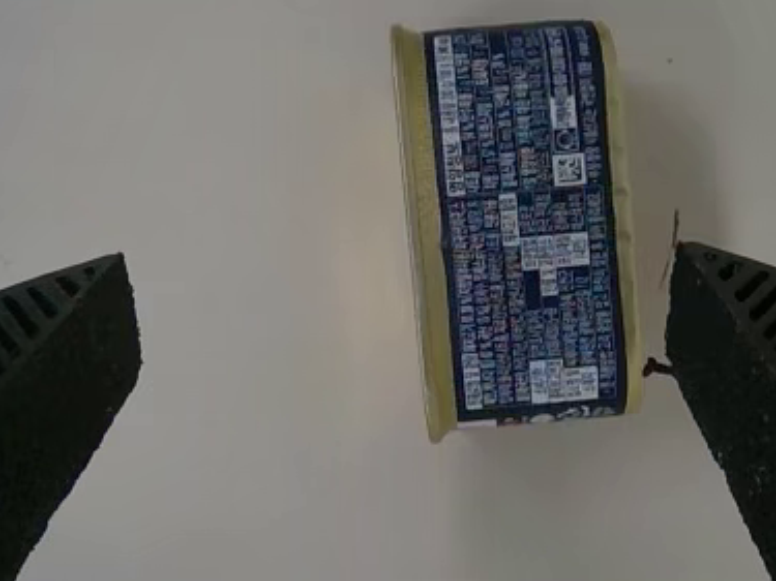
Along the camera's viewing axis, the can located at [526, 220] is 19 centimeters out.
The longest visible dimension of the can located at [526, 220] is 9 centimeters.
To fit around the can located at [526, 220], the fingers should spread 5 centimeters.
